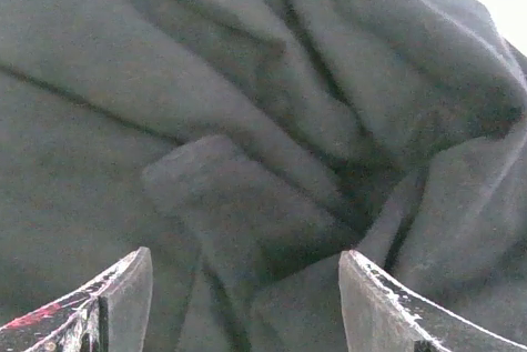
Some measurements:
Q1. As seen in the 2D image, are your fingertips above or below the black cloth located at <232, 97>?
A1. below

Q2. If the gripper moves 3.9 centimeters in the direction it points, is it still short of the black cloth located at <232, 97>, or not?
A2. yes

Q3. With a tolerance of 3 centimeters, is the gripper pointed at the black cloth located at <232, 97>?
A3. yes

